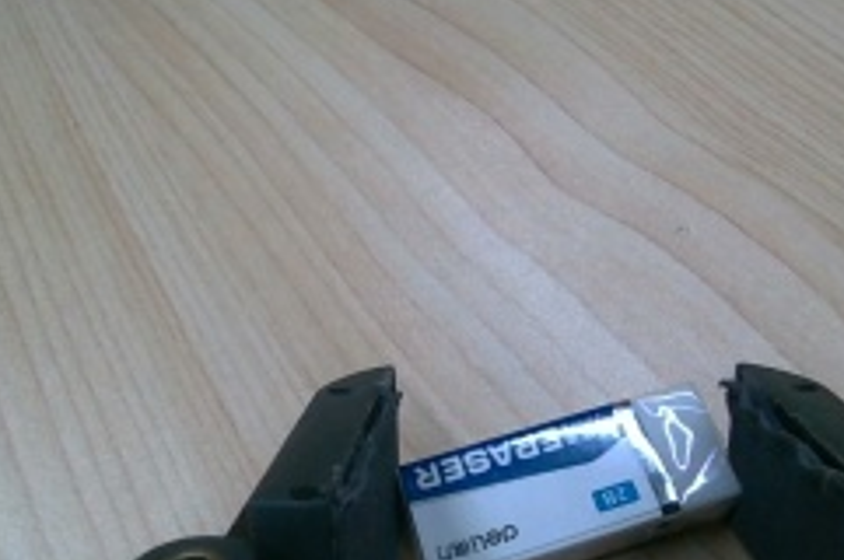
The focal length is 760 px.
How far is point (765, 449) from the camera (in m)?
0.081
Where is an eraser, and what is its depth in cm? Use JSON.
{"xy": [544, 498], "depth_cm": 8.4}
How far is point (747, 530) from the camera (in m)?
0.088
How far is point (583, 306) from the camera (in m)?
0.127
